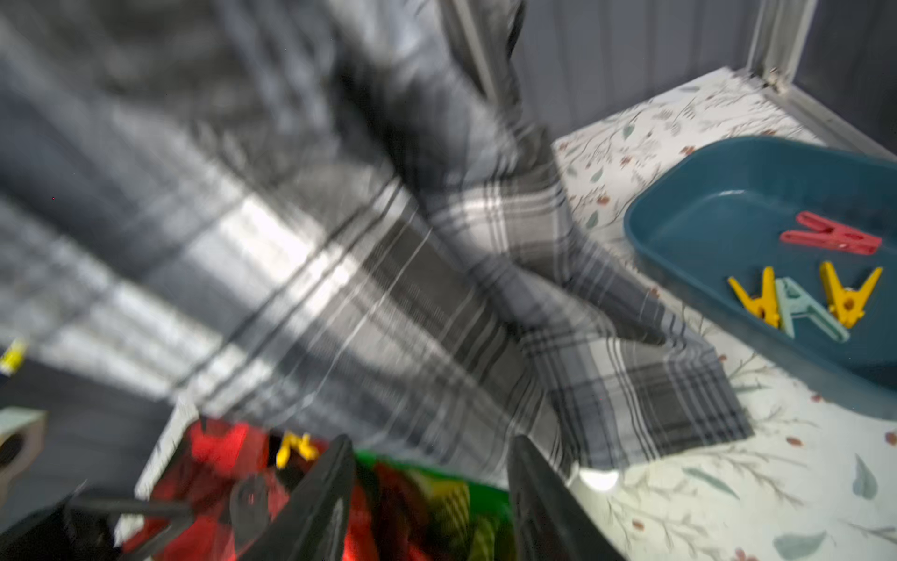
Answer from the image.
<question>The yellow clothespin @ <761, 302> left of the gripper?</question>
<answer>no</answer>
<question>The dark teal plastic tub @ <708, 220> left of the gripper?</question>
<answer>no</answer>
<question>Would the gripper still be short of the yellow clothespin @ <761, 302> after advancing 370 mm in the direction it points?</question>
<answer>no</answer>
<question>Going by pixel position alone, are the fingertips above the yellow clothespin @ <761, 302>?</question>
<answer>no</answer>
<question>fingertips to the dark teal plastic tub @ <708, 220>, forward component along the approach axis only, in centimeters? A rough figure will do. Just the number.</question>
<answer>28</answer>
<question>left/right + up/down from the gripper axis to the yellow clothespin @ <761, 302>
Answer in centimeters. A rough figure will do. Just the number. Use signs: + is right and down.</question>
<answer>29, 6</answer>
